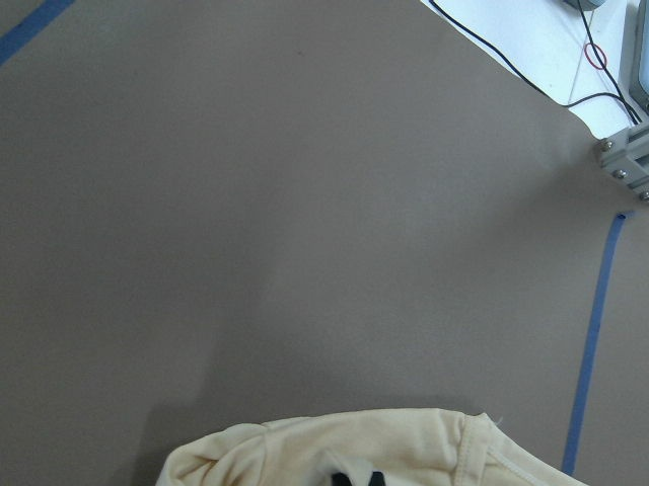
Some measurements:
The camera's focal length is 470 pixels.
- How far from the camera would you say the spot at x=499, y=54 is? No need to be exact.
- About 0.56 m
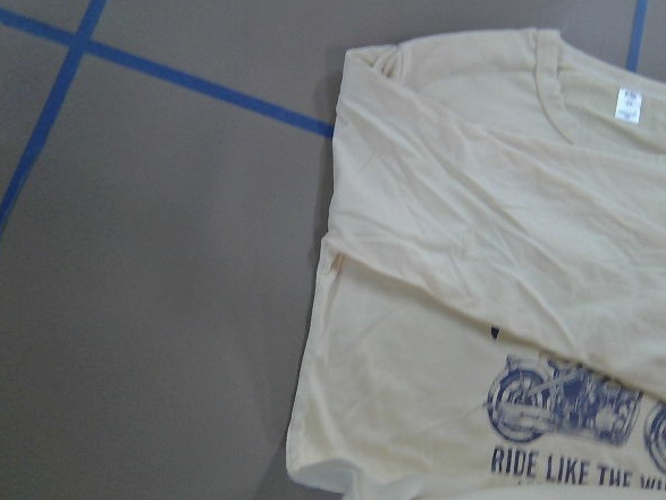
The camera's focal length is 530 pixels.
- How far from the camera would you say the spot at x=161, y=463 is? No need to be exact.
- About 0.32 m
